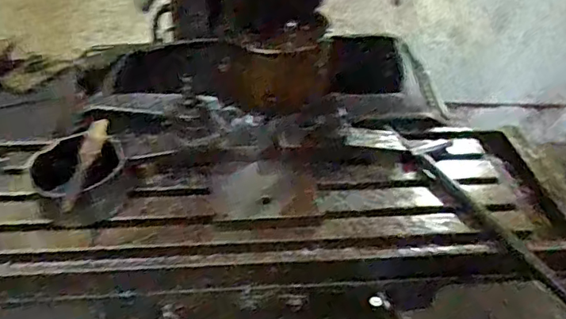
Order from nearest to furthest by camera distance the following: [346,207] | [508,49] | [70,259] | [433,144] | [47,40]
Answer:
[70,259], [346,207], [433,144], [47,40], [508,49]

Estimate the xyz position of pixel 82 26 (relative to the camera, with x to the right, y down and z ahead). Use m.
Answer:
(-0.645, -0.425, 1.749)

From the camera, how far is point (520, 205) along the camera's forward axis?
745 millimetres

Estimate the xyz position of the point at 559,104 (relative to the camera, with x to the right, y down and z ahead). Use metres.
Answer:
(1.060, -0.210, 2.202)

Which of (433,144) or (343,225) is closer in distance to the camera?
(343,225)

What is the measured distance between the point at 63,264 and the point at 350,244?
1.082 feet

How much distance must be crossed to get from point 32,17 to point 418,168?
1464 mm

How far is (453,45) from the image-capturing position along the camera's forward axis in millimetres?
2019

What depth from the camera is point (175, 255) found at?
0.62 m

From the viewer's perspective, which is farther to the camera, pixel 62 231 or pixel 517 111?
pixel 517 111

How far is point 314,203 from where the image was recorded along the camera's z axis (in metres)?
0.68

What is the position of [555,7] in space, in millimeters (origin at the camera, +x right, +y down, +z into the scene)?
(846, -472, 1796)

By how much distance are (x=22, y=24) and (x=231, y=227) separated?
1.44 metres

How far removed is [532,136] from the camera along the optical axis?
87.79 inches

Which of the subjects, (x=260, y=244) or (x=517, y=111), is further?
(x=517, y=111)

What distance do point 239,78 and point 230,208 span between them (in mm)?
163

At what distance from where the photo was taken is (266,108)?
2.255 ft

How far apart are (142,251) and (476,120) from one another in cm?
200.2

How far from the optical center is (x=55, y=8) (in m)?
1.72

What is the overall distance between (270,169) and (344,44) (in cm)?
35.4

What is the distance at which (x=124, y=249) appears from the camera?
2.044 ft

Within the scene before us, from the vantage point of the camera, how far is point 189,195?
2.298 ft

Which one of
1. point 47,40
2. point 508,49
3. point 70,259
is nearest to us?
point 70,259
